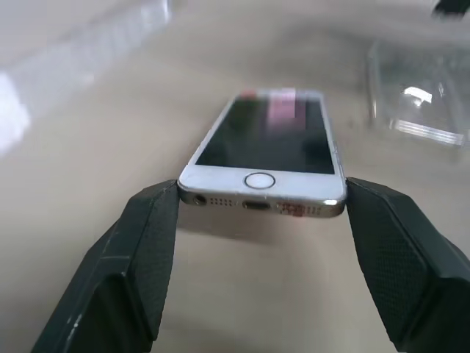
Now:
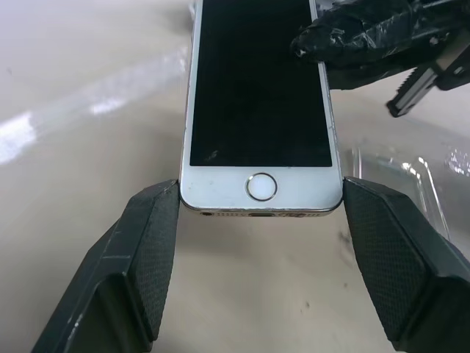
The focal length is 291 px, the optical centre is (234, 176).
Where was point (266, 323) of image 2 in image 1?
hidden
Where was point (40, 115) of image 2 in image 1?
[63, 50]
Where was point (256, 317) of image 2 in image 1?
hidden
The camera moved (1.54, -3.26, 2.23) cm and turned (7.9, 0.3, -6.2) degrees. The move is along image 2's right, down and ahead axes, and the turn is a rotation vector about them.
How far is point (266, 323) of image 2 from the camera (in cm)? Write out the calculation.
In image 1: hidden, so can't triangulate
Depth by eye: about 11.8 cm
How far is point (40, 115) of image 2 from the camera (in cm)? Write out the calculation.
In image 1: (63, 50)
Lens distortion: small
Without the rotation = (63, 50) rotated by (-7.9, -0.3, 6.2) degrees = (82, 78)
Shift in x = 82 - 40 = 42 px
Pixels from centre = 82 - 234 = -152 px
Depth = (focal length * move right - pixels from centre * move ahead) / shift = (291 * 1.54 - (-152) * 2.23) / 42 = (448.14 - (-338.96)) / 42 = 787.1 / 42 = 18.7 cm
